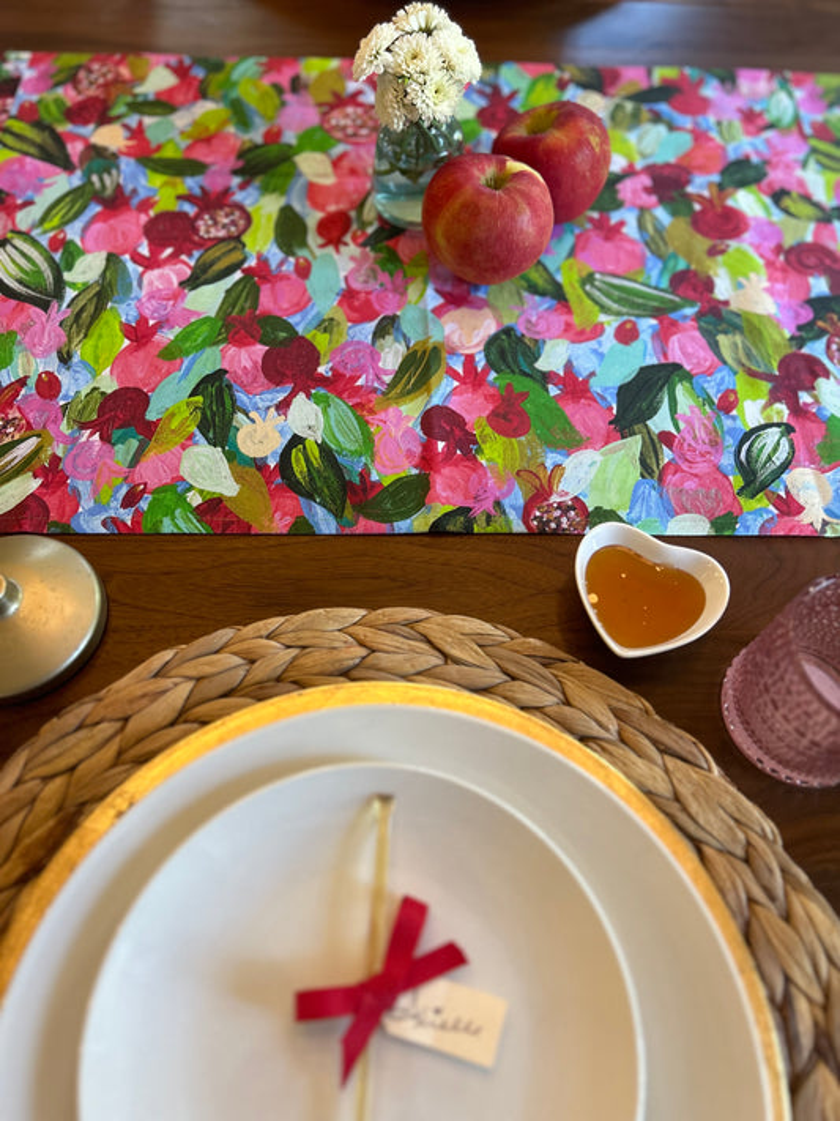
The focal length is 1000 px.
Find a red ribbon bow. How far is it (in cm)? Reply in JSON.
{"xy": [380, 983], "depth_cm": 38.3}
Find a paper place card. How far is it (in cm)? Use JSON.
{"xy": [449, 1020], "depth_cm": 38.3}
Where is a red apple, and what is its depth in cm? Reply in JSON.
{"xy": [487, 216], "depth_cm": 57.4}
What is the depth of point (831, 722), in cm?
43.8
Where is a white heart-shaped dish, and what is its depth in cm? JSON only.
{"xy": [657, 557], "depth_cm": 53.6}
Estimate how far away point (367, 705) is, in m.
0.417
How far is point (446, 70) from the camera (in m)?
0.564
